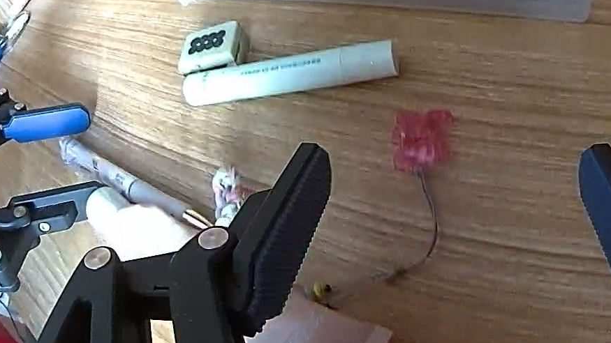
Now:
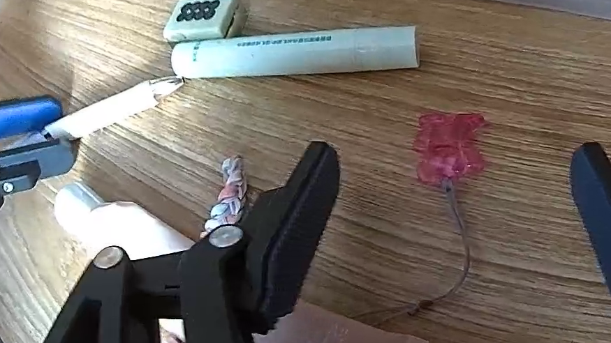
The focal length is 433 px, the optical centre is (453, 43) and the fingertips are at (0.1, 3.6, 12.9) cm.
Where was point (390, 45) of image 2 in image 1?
[372, 59]
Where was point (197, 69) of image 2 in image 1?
[207, 96]
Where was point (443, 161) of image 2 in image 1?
[416, 151]
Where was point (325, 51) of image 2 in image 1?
[317, 70]
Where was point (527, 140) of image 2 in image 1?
[492, 131]
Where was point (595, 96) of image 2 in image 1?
[555, 90]
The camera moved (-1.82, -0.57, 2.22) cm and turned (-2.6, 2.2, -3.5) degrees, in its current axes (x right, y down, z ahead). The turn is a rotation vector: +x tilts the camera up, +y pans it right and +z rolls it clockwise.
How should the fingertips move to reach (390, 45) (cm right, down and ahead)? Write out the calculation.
Same point in image 1: (372, 59)
Lens distortion: small
Without the rotation = (372, 59) rotated by (2.6, -2.2, 3.5) degrees = (354, 34)
Disparity in x = 354 - 390 = -36 px
Pixels from centre = 354 - 453 = -99 px
Depth = (focal length * move right - pixels from centre * move ahead) / disparity = (433 * (-1.82) - (-99) * 2.22) / (-36) = (-788.06 - (-219.78)) / (-36) = -568.28 / (-36) = 15.8 cm
Right of the camera = (x - centre x) * depth / focal length = (390 - 453) * 15.8 / 433 = -2.3 cm
Down from the camera = (y - centre y) * depth / focal length = (45 - 43) * 15.8 / 433 = 0.1 cm
From the fingertips = (right, down, depth) - fingertips = (-2.3, 0.1, 15.8) - (0.1, 3.6, 12.9) = (-2.4, -3.5, 2.9) cm
Would closing now pinch that exact spot? no
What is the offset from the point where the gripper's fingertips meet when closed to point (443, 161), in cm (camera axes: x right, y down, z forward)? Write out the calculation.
Same point in image 1: (416, 151)
Lens distortion: small
Without the rotation = (416, 151) rotated by (2.6, -2.2, 3.5) degrees = (394, 128)
Disparity in x = 394 - 443 = -49 px
Pixels from centre = 394 - 453 = -59 px
Depth = (focal length * move right - pixels from centre * move ahead) / disparity = (433 * (-1.82) - (-59) * 2.22) / (-49) = (-788.06 - (-130.98)) / (-49) = -657.08 / (-49) = 13.4 cm
Right of the camera = (x - centre x) * depth / focal length = (443 - 453) * 13.4 / 433 = -0.3 cm
Down from the camera = (y - centre y) * depth / focal length = (161 - 43) * 13.4 / 433 = 3.7 cm
From the fingertips = (right, down, depth) - fingertips = (-0.3, 3.7, 13.4) - (0.1, 3.6, 12.9) = (-0.4, 0.1, 0.5) cm
Would closing now pinch that exact spot? yes
